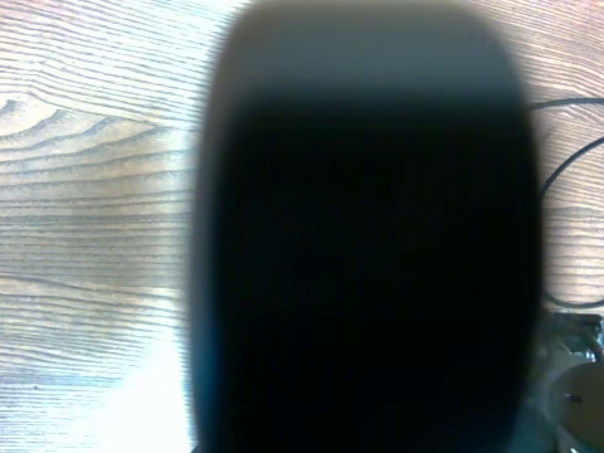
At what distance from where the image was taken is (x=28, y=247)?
0.28m

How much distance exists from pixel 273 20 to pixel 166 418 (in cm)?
31.8

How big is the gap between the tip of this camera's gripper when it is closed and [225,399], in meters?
0.25

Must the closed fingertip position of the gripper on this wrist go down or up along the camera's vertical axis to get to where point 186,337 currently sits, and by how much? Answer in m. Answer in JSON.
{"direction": "down", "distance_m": 0.053}

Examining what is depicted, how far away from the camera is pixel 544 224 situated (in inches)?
15.50

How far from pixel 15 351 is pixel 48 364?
0.94 inches

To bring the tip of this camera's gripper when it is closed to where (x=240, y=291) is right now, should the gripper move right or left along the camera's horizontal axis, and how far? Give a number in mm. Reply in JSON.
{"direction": "left", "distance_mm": 41}

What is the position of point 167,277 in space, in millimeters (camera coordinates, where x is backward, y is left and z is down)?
(-306, 102, 39)

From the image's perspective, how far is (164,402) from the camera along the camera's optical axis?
319 mm

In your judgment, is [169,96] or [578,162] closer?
[169,96]

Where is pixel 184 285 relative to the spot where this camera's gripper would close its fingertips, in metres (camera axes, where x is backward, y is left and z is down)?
(-0.214, 0.085, 0.011)

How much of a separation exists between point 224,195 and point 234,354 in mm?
122

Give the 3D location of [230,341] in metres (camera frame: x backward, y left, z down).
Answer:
(-0.310, 0.055, 0.088)

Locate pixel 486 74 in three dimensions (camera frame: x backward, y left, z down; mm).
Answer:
(-347, -154, -127)

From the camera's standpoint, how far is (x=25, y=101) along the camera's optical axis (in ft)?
0.87

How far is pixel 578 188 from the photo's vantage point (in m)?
0.40

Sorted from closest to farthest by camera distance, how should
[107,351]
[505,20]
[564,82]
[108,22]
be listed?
[108,22] → [107,351] → [505,20] → [564,82]

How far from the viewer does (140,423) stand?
0.32 metres

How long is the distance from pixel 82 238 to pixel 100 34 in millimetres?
142

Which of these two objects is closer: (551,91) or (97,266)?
(97,266)

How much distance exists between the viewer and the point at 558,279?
40.8 cm

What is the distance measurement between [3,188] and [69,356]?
0.425 ft

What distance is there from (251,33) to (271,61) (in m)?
0.03

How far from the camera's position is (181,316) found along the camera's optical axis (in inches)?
12.29

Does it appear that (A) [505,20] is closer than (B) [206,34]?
No

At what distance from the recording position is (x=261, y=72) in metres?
0.29

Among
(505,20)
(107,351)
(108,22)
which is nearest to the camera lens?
(108,22)
